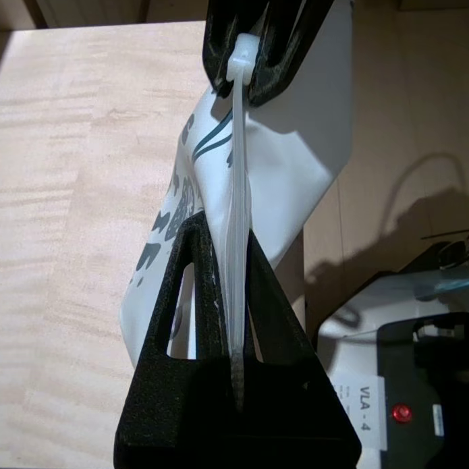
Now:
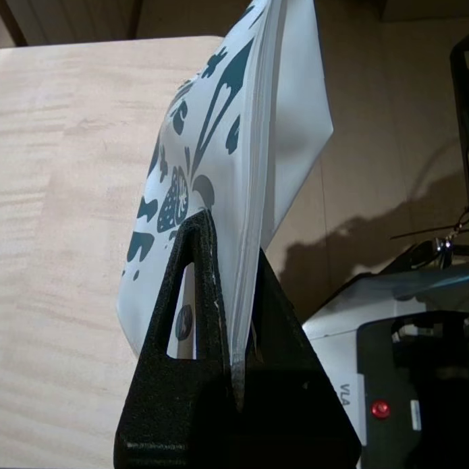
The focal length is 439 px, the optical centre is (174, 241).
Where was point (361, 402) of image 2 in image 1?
[381, 405]
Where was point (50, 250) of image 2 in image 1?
[79, 254]
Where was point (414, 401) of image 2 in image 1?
[436, 405]
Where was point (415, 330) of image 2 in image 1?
[435, 331]
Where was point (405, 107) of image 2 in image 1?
[423, 100]
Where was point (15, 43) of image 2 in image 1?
[36, 25]
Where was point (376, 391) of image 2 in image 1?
[396, 394]
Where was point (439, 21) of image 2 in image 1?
[459, 11]
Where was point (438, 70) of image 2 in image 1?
[458, 62]
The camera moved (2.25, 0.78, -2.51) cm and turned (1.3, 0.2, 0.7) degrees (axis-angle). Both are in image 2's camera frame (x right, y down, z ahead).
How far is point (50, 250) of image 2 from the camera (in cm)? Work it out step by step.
Same point in image 1: (79, 254)
Lens distortion: small
With the camera's turn undone = (79, 254) rotated by (-1.3, -0.2, -0.7) degrees = (78, 265)
Shift in x = 78 - 50 = 28 px
Pixels from centre = 78 - 174 = -96 px
Depth = (focal length * move right - pixels from centre * move ahead) / shift = (439 * 2.25 - (-96) * (-2.51)) / 28 = (987.75 - 240.96) / 28 = 746.79 / 28 = 26.7 cm
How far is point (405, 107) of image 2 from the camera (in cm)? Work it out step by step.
Same point in image 1: (423, 100)
Lens distortion: small
With the camera's turn undone = (423, 100) rotated by (-1.3, -0.2, -0.7) degrees = (418, 108)
Shift in x = 418 - 405 = 13 px
Pixels from centre = 418 - 174 = 244 px
Depth = (focal length * move right - pixels from centre * move ahead) / shift = (439 * 2.25 - 244 * (-2.51)) / 13 = (987.75 - (-612.44)) / 13 = 1600.19 / 13 = 123.1 cm
